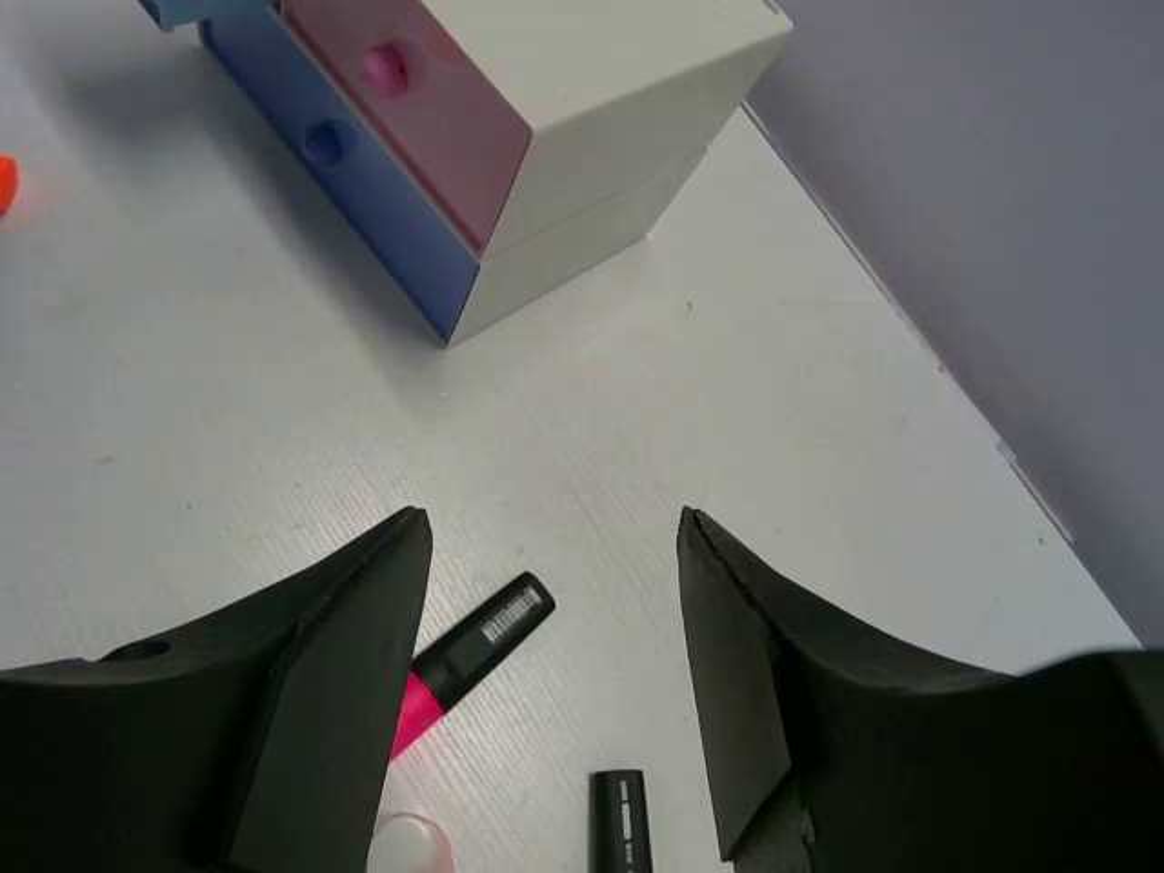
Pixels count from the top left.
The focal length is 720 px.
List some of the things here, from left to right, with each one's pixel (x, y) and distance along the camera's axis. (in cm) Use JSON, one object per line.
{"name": "blue plastic object", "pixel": [362, 179], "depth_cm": 35.5}
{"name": "black and pink marker", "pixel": [446, 672], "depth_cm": 30.9}
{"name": "small drawer box", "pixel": [490, 155], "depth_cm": 27.2}
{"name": "black marker", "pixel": [619, 804], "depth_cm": 31.8}

